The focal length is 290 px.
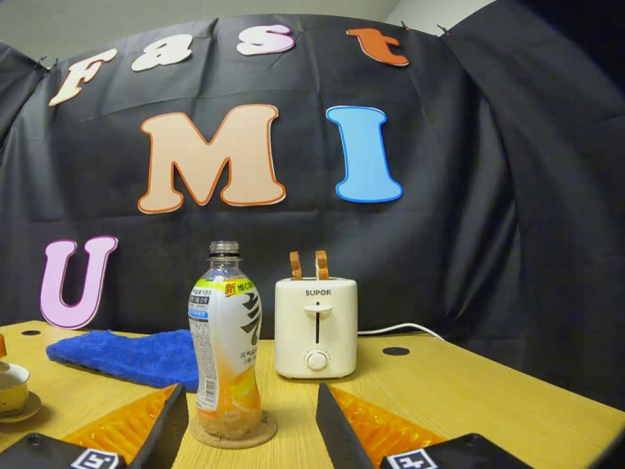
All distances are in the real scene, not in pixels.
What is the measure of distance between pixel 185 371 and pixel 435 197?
700mm

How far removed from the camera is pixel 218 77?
0.776 meters

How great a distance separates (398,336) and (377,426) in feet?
2.037

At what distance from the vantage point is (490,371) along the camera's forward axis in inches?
14.06

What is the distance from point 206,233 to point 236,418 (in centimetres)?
55.2

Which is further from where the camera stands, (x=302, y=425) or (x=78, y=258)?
(x=78, y=258)

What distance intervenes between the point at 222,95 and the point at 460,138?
713 mm

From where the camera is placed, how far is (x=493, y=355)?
1.910 feet

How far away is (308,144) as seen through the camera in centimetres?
72.4

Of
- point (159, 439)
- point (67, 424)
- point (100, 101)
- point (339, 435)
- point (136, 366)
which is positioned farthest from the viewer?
point (100, 101)

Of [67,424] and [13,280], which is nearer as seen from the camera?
[67,424]

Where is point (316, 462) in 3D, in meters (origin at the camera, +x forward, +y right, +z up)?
(0.175, 0.017, -0.222)

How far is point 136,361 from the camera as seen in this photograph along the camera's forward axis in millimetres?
332

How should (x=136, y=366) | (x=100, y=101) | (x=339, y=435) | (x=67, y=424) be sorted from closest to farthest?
(x=339, y=435), (x=67, y=424), (x=136, y=366), (x=100, y=101)

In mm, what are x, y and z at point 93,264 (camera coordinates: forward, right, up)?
(614, -598, -77)

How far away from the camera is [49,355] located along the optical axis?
11.73 inches

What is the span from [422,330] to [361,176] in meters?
0.466

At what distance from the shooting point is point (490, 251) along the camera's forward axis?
652 millimetres

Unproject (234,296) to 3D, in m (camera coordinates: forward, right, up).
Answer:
(0.211, -0.060, -0.055)

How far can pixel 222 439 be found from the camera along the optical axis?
195mm

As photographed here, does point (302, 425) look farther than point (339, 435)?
Yes

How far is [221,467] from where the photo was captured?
0.154 metres

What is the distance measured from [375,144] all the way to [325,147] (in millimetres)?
134
